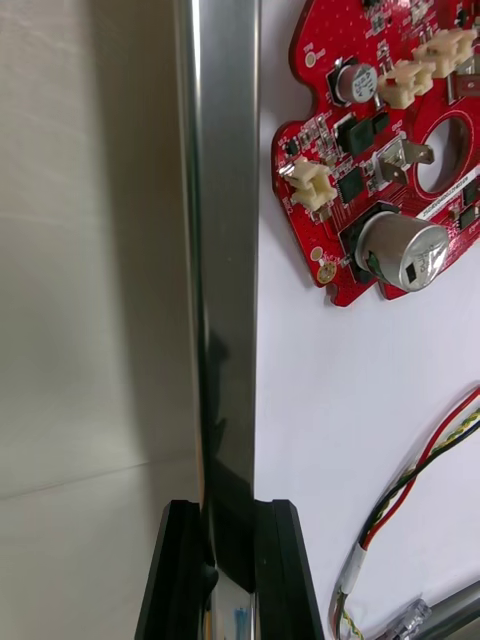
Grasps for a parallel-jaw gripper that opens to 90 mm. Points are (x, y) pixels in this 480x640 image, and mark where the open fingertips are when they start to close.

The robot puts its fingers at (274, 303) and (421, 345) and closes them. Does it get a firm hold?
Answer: No

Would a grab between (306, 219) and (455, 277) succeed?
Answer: Yes

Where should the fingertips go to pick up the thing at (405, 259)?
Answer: [[366, 313], [422, 177]]

